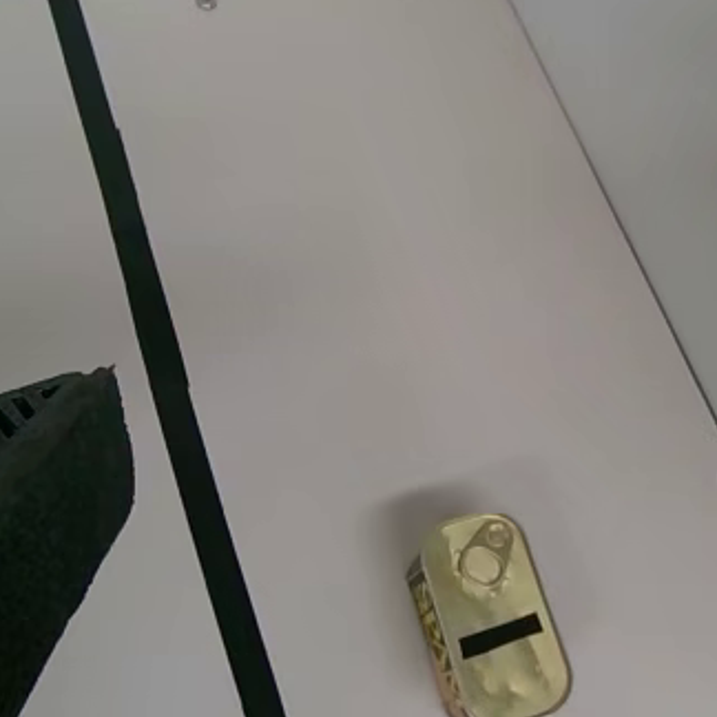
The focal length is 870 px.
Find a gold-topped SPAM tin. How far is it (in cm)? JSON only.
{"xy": [485, 622], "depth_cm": 42.1}
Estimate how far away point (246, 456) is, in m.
0.469
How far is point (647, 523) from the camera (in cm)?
51.6
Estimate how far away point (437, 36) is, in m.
0.637
